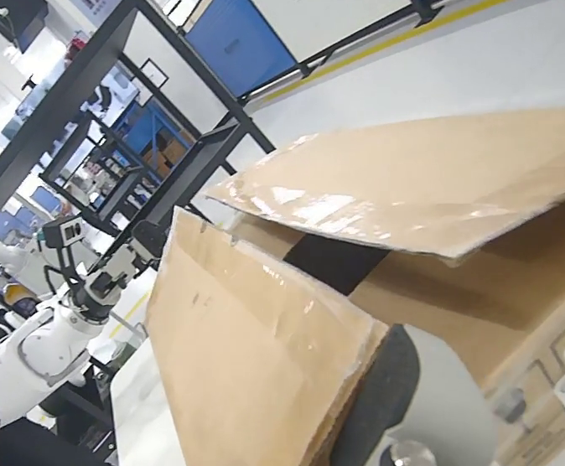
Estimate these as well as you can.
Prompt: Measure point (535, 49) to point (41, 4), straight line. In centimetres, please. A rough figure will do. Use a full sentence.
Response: A string stretched from point (535, 49) to point (41, 4) would measure 340 cm.

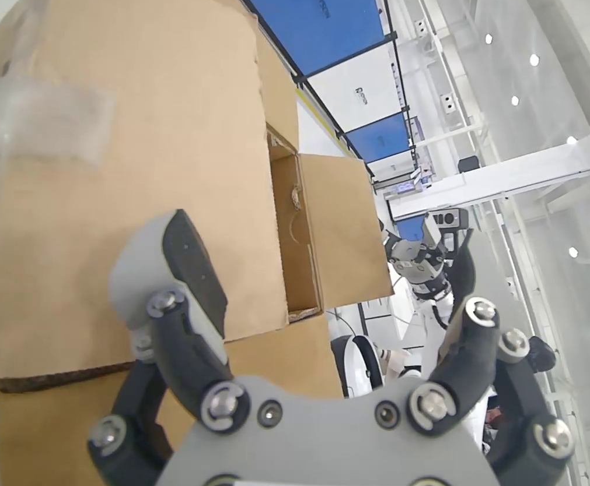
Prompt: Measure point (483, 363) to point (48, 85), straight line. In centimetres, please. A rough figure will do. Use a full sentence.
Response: A string stretched from point (483, 363) to point (48, 85) would measure 21 cm.

